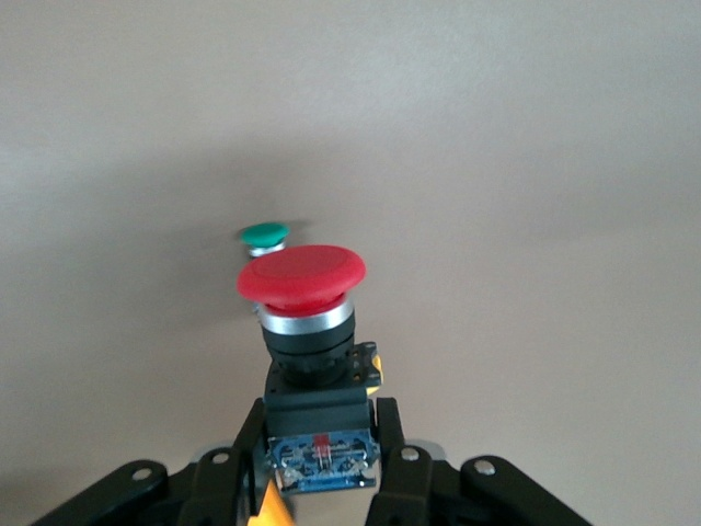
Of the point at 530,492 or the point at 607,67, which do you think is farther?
the point at 607,67

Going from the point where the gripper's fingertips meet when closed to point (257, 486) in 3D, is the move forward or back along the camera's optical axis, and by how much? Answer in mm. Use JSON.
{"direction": "back", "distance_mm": 36}

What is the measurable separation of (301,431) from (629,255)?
0.38 metres

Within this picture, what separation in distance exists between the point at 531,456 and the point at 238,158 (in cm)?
42.8

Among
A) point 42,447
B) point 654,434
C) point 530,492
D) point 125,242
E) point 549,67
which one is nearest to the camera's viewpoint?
point 530,492

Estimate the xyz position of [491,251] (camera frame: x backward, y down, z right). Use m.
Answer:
(-0.378, -0.012, 0.123)

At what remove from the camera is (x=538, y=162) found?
355 mm

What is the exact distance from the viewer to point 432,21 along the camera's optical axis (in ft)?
1.03

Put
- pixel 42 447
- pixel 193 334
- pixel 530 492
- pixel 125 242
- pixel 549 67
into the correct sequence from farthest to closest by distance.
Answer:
pixel 42 447, pixel 193 334, pixel 125 242, pixel 549 67, pixel 530 492

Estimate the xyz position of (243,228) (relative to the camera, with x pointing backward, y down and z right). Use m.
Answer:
(-0.356, -0.030, -0.092)

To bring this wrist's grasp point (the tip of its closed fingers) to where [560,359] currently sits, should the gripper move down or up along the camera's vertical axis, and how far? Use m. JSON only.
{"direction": "down", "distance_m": 0.035}

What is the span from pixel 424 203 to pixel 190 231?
0.651ft

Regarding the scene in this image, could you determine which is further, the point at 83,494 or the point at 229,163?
the point at 229,163

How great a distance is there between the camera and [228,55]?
31.3cm

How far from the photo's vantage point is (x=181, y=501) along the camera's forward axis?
0.11 meters

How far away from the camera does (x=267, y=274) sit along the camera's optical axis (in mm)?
131

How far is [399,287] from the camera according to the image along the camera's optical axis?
38.3cm

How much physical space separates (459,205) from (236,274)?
0.20 m

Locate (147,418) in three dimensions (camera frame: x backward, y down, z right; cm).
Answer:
(-40.9, 14.9, -20.0)

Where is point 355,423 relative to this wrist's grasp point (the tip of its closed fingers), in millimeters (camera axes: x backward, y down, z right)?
(30, -10, 12)

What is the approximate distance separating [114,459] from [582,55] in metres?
0.56

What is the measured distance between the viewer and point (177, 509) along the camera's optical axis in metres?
0.10

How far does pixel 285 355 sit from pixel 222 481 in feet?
0.13

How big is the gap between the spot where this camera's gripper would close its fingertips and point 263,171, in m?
0.23

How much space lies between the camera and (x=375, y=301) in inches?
15.22

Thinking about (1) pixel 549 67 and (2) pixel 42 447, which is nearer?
(1) pixel 549 67

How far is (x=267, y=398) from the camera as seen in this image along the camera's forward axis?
133mm
